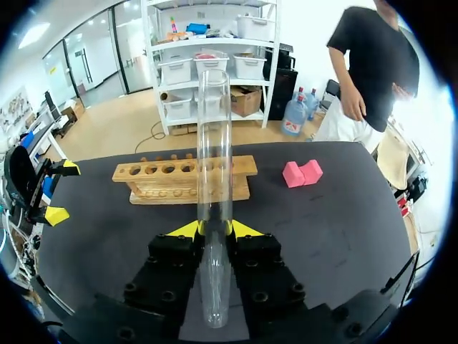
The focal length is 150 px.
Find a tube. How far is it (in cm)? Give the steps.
Pixel: (213, 120)
Edges: (197, 198), (232, 198)
Apparent size = 232 - 197 = 35 px
Actual size ~ 2.2 cm
Distance from the camera = focal length * actual size / apparent size = 150 * 2.2 / 35 = 9.4 cm
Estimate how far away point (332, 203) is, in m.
0.270
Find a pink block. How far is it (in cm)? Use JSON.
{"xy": [293, 175], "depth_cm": 27.9}
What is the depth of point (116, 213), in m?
0.251
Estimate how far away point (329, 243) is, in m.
0.212
